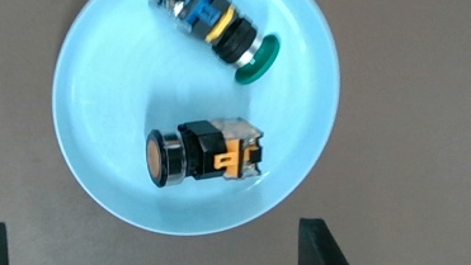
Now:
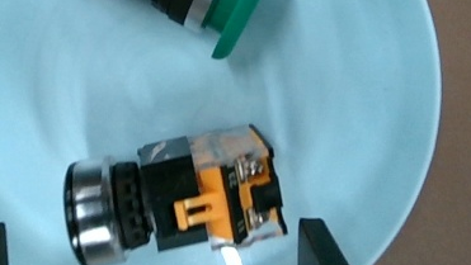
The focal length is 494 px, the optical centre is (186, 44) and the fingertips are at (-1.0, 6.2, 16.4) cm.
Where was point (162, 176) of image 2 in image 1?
[210, 141]
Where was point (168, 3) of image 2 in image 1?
[226, 56]
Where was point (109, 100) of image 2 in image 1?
[164, 95]
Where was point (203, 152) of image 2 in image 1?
[228, 131]
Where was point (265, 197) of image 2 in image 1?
[254, 156]
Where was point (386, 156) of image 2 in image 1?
[300, 141]
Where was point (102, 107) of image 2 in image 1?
[159, 98]
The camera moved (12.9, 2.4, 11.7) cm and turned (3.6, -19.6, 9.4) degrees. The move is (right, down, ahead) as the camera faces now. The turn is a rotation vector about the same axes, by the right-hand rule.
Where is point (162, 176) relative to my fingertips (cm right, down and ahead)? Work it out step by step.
In image 1: (210, 141)
Lens distortion: small
With the camera's turn undone = (210, 141) rotated by (-3.6, 19.6, -9.4) degrees = (411, 163)
Shift in x = 411 − 162 = 249 px
Pixels from centre = 411 − 186 = 225 px
Depth = (focal length × move right − pixels from centre × move ahead) / shift = (494 × 12.9 − 225 × 11.7) / 249 = (6372.6 − 2632.5) / 249 = 3740.1 / 249 = 15.0 cm
Right of the camera = (x − centre x) × depth / focal length = (162 − 186) × 15.0 / 494 = -0.7 cm
Down from the camera = (y − centre y) × depth / focal length = (176 − 44) × 15.0 / 494 = 4.0 cm
Offset = (right, down, depth) − fingertips = (-0.7, 4.0, 15.0) − (-1.0, 6.2, 16.4) = (0.3, -2.2, -1.4) cm
If I closed now, would that point be between the fingertips? no
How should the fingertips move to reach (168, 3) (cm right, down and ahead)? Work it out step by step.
In image 1: (226, 56)
Lens distortion: small
With the camera's turn undone = (226, 56) rotated by (-3.6, 19.6, -9.4) degrees = (412, 68)
Shift in x = 412 − 168 = 244 px
Pixels from centre = 412 − 186 = 226 px
Depth = (focal length × move right − pixels from centre × move ahead) / shift = (494 × 12.9 − 226 × 11.7) / 244 = (6372.6 − 2644.2) / 244 = 3728.4 / 244 = 15.3 cm
Right of the camera = (x − centre x) × depth / focal length = (168 − 186) × 15.3 / 494 = -0.6 cm
Down from the camera = (y − centre y) × depth / focal length = (3 − 44) × 15.3 / 494 = -1.3 cm
Offset = (right, down, depth) − fingertips = (-0.6, -1.3, 15.3) − (-1.0, 6.2, 16.4) = (0.4, -7.5, -1.1) cm
If I closed now, would that point be between the fingertips? no
